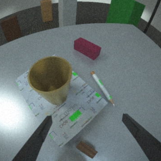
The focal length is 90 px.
Prompt: Which of the marker at 102,87 and the book at 66,111 is at the front, depth-wise? Answer in JSON.
Response: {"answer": "book"}

Prompt: Estimate the camera's range to the cup at 51,79. Answer in centimeters. Answer in JSON.
Response: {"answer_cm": 20.4}

Prompt: Give the range difference of the point at 25,32 relative to the point at 23,91. Answer in centimeters. Answer in JSON.
Response: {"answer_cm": 132.1}

Prompt: Could you estimate how far the block at 86,150 is from the camera (centimeters)? Answer in JSON.
Response: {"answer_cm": 15.2}

Prompt: Order the point at 14,17 and the point at 136,53 by distance to the camera: which is closest? Answer in JSON.
Response: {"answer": "point at 136,53"}

